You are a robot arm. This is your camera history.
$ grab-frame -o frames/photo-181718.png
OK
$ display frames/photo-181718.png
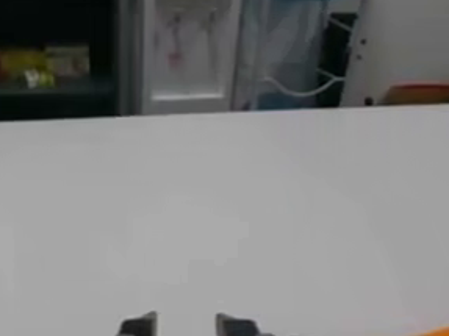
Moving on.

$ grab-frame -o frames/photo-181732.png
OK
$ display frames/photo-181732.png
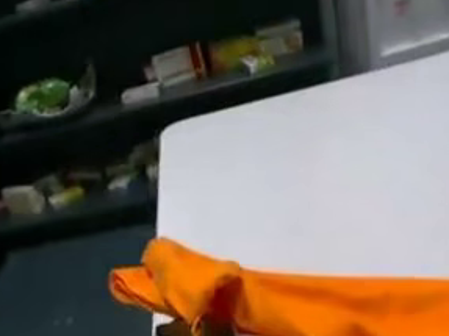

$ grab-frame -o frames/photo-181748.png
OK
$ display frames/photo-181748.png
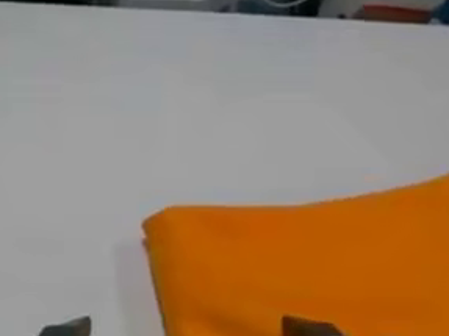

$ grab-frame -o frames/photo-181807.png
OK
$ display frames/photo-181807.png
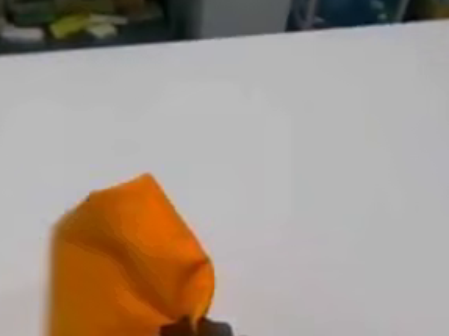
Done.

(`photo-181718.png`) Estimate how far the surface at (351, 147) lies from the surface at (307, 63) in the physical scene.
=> 1.56 m
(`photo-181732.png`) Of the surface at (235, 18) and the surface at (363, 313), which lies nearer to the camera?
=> the surface at (363, 313)
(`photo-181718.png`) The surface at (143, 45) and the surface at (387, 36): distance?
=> 1.10 m
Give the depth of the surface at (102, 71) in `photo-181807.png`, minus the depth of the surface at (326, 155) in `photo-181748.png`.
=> 0.17 m
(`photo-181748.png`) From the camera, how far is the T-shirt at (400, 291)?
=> 0.31 m
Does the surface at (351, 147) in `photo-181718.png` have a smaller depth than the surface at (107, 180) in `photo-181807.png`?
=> no
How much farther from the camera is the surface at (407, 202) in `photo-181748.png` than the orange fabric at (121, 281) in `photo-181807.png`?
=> 0.14 m
